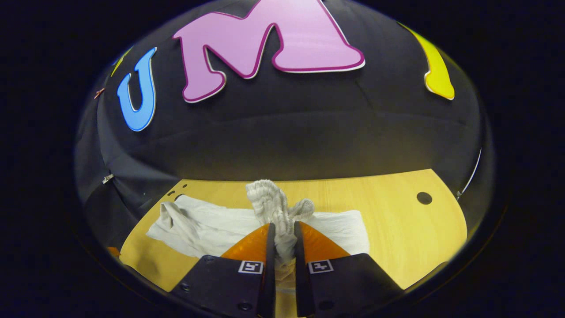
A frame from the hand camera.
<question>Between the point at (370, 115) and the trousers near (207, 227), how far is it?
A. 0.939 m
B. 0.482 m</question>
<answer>B</answer>
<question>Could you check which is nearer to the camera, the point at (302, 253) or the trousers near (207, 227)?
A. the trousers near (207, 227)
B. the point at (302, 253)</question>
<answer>B</answer>
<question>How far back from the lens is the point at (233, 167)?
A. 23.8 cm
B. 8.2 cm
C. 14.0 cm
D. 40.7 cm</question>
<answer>D</answer>
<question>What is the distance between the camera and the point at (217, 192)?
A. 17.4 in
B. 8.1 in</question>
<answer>A</answer>
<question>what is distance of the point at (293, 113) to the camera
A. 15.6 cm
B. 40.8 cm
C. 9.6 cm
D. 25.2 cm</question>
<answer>D</answer>
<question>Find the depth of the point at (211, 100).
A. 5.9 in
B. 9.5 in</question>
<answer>B</answer>
